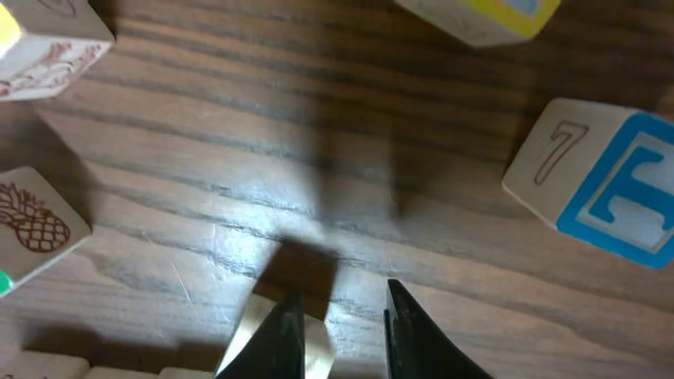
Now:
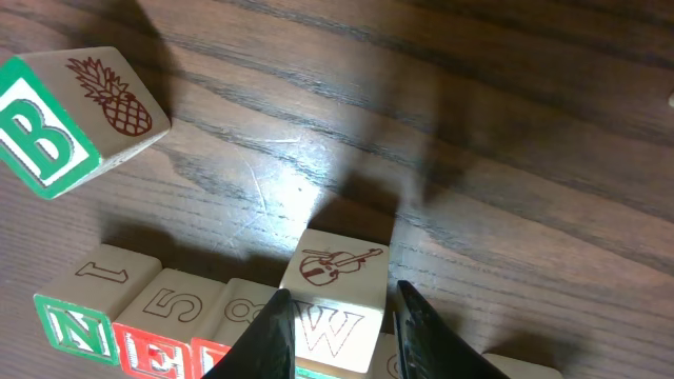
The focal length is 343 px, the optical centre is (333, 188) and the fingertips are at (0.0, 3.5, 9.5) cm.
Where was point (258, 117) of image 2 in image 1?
[174, 219]
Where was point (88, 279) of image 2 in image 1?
out of view
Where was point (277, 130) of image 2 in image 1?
[193, 228]
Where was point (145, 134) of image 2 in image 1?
[63, 246]
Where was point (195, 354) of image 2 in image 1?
out of view
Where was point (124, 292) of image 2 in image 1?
out of view
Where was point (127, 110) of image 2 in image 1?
[43, 227]
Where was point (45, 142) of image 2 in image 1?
out of view
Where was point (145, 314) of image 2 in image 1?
out of view
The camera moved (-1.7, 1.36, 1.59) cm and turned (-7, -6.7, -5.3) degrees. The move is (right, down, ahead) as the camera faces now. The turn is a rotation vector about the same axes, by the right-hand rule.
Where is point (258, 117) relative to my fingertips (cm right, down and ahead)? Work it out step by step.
Same point in image 1: (174, 219)
Lens distortion: small
With the camera's turn undone = (174, 219) rotated by (7, 6.7, 5.3) degrees = (220, 164)
Parallax in y = 164 - 117 = 47 px
Pixels from centre = 164 - 188 = -24 px
Depth = (focal length * move down - pixels from centre * move ahead) / parallax = (343 * 1.36 - (-24) * 1.59) / 47 = (466.48 - (-38.16)) / 47 = 504.64 / 47 = 10.7 cm
Right of the camera = (x - centre x) * depth / focal length = (258 - 333) * 10.7 / 343 = -2.3 cm
Down from the camera = (y - centre y) * depth / focal length = (117 - 188) * 10.7 / 343 = -2.2 cm
Offset = (right, down, depth) - fingertips = (-2.3, -2.2, 10.7) - (0.0, 3.5, 9.5) = (-2.3, -5.7, 1.2) cm
Would closing now pinch that exact spot? no
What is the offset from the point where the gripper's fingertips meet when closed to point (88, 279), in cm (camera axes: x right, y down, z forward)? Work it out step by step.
Same point in image 1: out of view, so can't triangulate
Depth by eye ~ 12.8 cm
Right of the camera ~ -9.3 cm
Down from the camera ~ 3.5 cm
Offset = (right, down, depth) - fingertips = (-9.3, 3.5, 12.8) - (0.0, 3.5, 9.5) = (-9.3, 0.0, 3.3) cm
Would closing now pinch that exact spot? no
